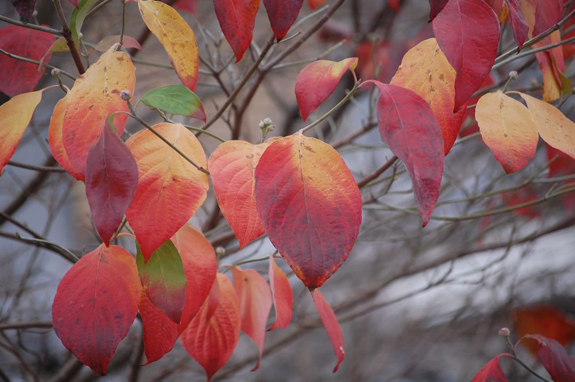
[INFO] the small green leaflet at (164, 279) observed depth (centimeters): 38.4
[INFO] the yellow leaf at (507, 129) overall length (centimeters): 5.1
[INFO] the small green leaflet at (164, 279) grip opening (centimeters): 2.7
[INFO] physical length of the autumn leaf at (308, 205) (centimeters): 8.5
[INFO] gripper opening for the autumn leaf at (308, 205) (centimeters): 5.9
